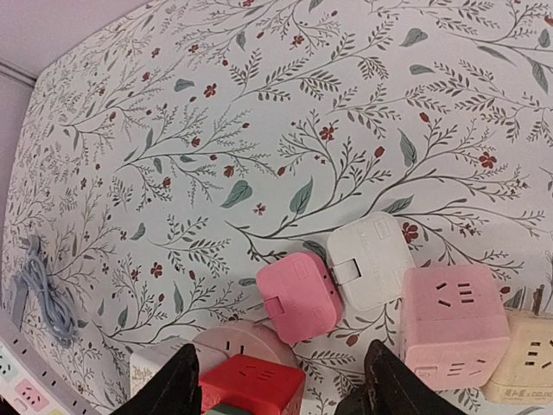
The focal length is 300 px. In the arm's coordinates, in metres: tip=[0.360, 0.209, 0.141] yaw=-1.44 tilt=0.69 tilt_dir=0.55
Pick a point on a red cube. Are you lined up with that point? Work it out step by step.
Red cube: pixel (254, 385)
Going straight down, the gripper lands at: (331, 308)
Gap right in the picture ≈ -0.040 m
Gap up in the picture ≈ -0.042 m
Picture right, in the arm's axes = (cos(yaw), sin(yaw)) = (cos(-1.44), sin(-1.44)) = (0.130, -0.991)
Picture up, in the arm's axes = (-sin(yaw), cos(yaw)) = (0.991, 0.130)
Move = gap right * picture right + gap up * picture up = -0.040 * (0.130, -0.991) + (-0.042) * (0.991, 0.130) = (-0.047, 0.034) m
New position = tip + move = (0.360, 0.209) + (-0.047, 0.034) = (0.313, 0.243) m
Length of the move = sqrt((-0.047)^2 + 0.034^2) = 0.058 m
Lined up (within 0.02 m)? 0.058 >= 0.02, so no
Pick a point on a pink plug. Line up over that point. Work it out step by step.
Pink plug: pixel (304, 307)
Going straight down, the gripper lands at: (331, 308)
Gap right in the picture ≈ -0.021 m
Gap up in the picture ≈ 0.001 m
Picture right, in the arm's axes = (cos(yaw), sin(yaw)) = (cos(-1.44), sin(-1.44)) = (0.130, -0.991)
Picture up, in the arm's axes = (-sin(yaw), cos(yaw)) = (0.991, 0.130)
Move = gap right * picture right + gap up * picture up = -0.021 * (0.130, -0.991) + 0.001 * (0.991, 0.130) = (-0.002, 0.021) m
New position = tip + move = (0.360, 0.209) + (-0.002, 0.021) = (0.358, 0.230) m
Length of the move = sqrt((-0.002)^2 + 0.021^2) = 0.021 m
Lined up to begin with (within 0.02 m)? 0.021 >= 0.02, so no
